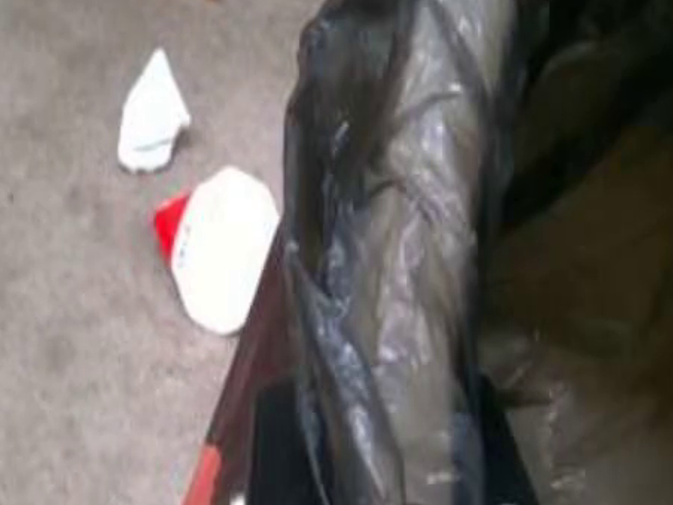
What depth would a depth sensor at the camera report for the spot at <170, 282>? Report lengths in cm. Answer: 60.1 centimeters
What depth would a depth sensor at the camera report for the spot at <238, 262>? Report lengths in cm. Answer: 58.6 centimeters
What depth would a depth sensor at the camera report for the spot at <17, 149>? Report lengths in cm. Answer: 65.6 centimeters
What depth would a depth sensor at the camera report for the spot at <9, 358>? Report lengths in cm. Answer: 50.9 centimeters
